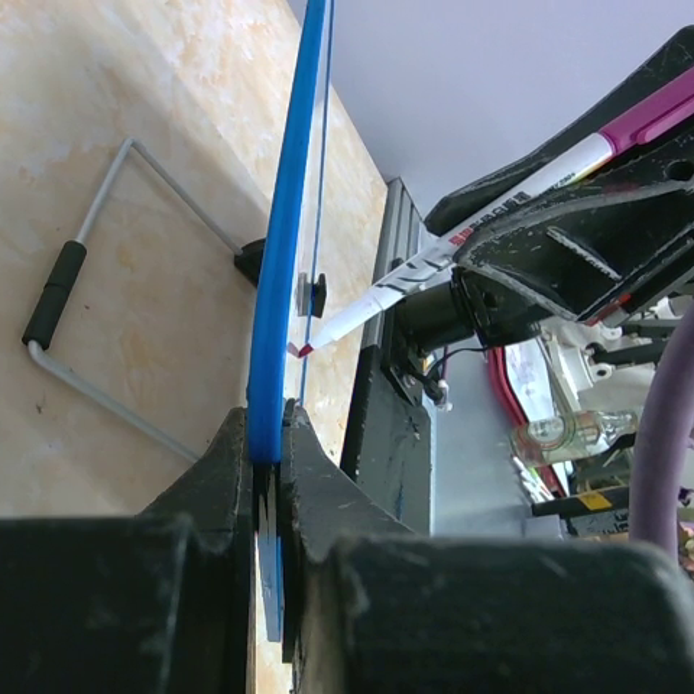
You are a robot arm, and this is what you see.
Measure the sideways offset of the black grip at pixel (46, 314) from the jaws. 8.8 cm to the left, approximately.
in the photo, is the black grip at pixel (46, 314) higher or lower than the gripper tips The black grip at pixel (46, 314) is higher in the photo.
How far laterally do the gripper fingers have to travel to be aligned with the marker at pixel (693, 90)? 13.9 cm to the right, more or less.
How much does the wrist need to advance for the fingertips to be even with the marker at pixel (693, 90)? Something like 10.4 cm.
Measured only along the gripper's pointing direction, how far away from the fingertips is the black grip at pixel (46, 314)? 7.2 cm along the approach axis.
